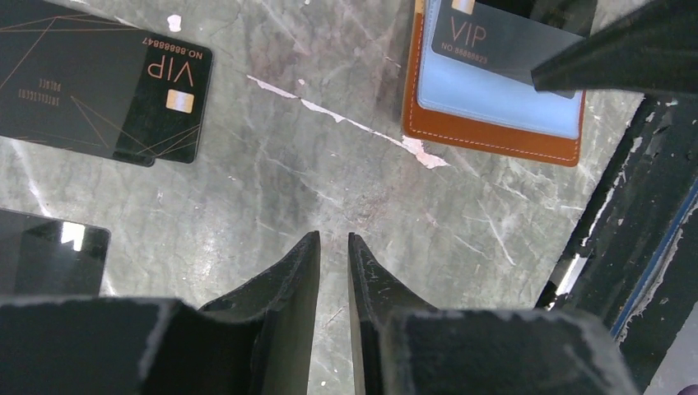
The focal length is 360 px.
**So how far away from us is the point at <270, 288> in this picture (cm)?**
8.7

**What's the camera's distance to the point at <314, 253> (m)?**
0.129

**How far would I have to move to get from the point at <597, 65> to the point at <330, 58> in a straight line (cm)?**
11.1

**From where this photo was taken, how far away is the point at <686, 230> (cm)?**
24.2

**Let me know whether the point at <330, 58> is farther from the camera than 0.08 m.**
Yes.

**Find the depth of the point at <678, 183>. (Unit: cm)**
23.6

